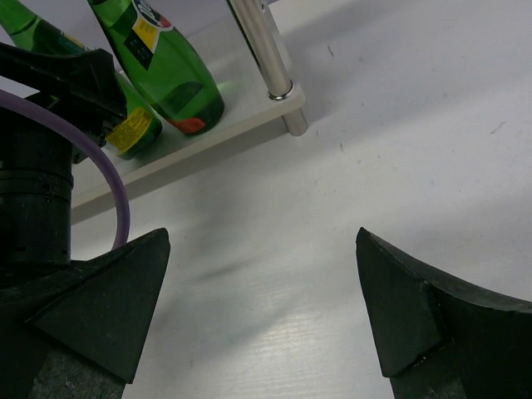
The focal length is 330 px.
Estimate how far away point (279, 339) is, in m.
0.292
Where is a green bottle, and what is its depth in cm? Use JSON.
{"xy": [167, 71], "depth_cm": 28.1}
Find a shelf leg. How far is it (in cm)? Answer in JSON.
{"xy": [250, 17], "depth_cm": 25.8}
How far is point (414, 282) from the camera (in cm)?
8.6
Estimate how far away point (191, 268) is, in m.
0.359
